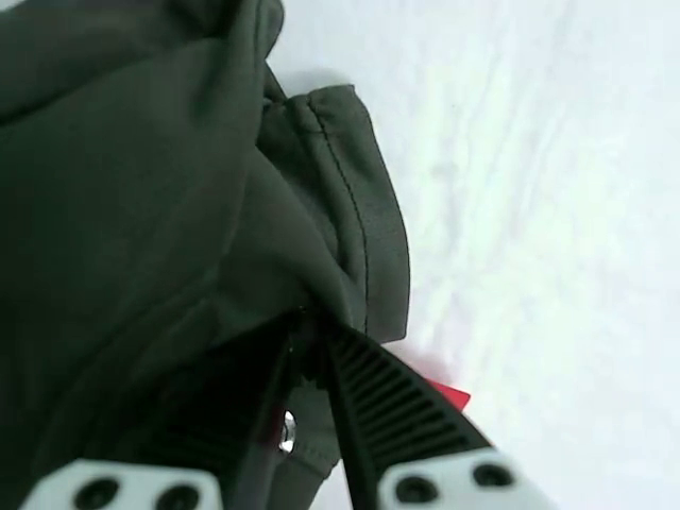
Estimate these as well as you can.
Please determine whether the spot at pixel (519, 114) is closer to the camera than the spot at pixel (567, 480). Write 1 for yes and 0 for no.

1

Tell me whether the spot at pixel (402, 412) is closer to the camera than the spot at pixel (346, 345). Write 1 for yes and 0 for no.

1

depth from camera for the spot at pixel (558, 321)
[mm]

164 mm

